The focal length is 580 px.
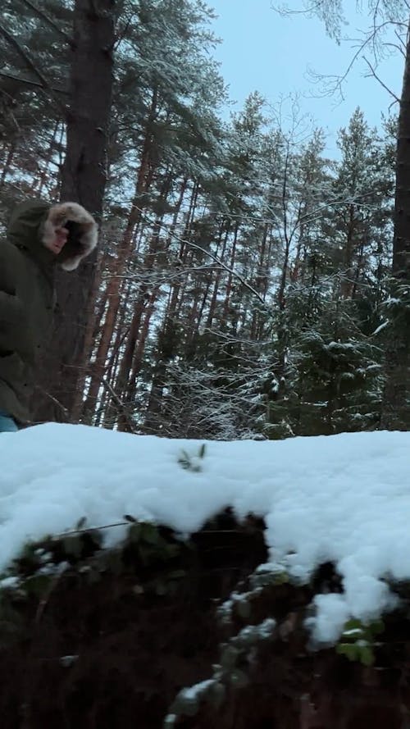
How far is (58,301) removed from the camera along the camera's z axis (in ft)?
15.2

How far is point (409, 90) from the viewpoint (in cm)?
637

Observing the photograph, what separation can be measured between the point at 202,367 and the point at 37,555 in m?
10.2

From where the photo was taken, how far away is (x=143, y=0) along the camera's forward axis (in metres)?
8.40

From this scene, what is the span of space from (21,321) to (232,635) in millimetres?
2152

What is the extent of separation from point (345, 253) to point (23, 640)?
16.3 m

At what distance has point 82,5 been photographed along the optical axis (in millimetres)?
5066

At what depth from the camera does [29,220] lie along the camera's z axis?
3.07 metres

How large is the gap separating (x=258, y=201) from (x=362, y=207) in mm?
2296

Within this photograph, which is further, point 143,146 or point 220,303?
point 220,303

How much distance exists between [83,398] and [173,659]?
14.6 feet

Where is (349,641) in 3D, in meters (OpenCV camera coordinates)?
(0.23, 0.45, 0.94)

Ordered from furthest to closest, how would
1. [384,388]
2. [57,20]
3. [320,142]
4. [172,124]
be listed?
1. [320,142]
2. [172,124]
3. [57,20]
4. [384,388]

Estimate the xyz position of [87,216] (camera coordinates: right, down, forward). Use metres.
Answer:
(-0.65, -0.82, 3.21)

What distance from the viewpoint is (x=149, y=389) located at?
599 inches

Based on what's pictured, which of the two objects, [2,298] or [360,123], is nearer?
[2,298]

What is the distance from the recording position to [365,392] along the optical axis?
20.2 ft

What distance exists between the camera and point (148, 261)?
11773 millimetres

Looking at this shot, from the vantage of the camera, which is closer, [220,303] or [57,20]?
[57,20]

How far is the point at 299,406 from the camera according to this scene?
21.0 feet

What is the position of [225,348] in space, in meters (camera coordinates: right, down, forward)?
(0.41, -0.32, 11.97)

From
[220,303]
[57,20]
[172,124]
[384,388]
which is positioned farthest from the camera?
[220,303]

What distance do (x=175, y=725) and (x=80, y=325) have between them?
388cm
